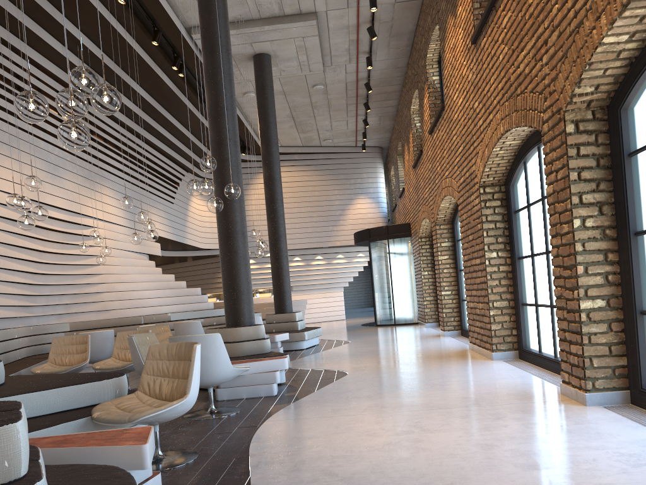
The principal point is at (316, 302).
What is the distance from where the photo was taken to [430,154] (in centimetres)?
1069

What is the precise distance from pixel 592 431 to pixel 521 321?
3465 mm

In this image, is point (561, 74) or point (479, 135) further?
point (479, 135)

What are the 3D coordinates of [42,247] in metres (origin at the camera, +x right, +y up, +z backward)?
(-4.62, 0.92, -9.38)

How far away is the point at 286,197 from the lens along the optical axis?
19367 mm

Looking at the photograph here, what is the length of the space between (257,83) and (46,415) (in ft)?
30.5

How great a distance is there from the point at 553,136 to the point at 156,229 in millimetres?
11383

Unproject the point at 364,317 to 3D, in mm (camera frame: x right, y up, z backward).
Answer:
(1894, -578, -22052)

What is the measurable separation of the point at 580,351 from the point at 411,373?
8.27 feet

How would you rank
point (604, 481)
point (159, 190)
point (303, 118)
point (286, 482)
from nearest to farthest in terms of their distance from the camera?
1. point (604, 481)
2. point (286, 482)
3. point (159, 190)
4. point (303, 118)

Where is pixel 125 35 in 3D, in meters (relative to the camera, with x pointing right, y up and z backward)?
(-3.34, 4.66, -9.71)

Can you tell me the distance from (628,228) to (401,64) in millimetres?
10066

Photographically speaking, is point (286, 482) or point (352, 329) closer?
point (286, 482)

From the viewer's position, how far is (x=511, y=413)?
4.17m

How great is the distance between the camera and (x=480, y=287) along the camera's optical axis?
7424mm

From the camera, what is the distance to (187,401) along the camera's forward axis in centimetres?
360

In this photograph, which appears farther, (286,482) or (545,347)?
(545,347)

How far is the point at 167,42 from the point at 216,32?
4.34m

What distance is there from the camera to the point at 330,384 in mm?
6236

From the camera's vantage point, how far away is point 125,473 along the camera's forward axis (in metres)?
2.29

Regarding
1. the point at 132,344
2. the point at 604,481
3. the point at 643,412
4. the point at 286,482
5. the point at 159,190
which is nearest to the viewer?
the point at 604,481

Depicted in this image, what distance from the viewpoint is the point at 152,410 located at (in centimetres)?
338

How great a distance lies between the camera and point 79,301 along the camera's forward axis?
10.7m
